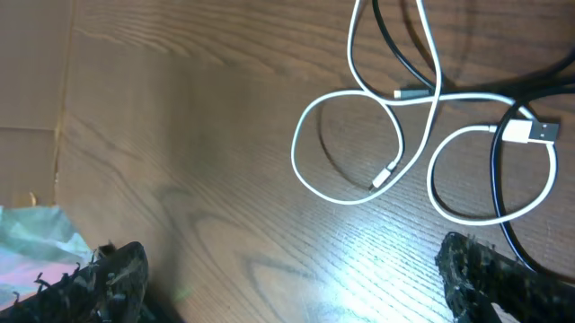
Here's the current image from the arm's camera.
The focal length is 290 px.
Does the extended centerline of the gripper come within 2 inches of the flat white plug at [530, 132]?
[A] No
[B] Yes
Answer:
A
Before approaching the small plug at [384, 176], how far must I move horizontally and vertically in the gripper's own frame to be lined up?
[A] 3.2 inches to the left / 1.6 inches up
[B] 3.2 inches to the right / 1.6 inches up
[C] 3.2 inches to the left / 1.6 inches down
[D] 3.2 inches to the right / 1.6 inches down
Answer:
D
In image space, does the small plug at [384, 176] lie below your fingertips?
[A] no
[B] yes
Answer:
A
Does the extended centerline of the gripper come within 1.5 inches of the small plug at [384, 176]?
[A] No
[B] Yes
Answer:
A
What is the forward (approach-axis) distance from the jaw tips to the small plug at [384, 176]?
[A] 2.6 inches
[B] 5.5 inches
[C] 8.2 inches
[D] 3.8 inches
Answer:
B
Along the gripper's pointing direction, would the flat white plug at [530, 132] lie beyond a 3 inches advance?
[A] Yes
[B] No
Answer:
A
